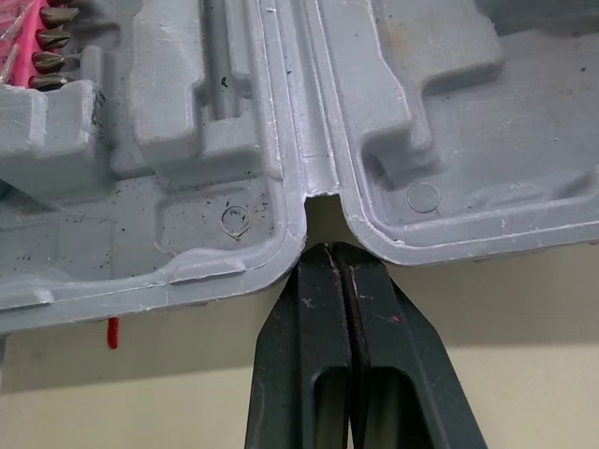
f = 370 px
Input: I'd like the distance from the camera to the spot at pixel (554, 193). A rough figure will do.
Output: 4 in
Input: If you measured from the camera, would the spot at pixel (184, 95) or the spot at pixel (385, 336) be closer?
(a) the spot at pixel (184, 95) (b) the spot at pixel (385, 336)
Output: (b)
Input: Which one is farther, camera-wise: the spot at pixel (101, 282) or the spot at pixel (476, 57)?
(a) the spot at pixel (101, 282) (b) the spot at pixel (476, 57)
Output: (b)
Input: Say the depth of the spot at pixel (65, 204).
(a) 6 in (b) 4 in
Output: (b)
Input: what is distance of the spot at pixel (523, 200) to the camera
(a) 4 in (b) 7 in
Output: (a)
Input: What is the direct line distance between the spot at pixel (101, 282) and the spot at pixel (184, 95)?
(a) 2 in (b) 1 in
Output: (a)
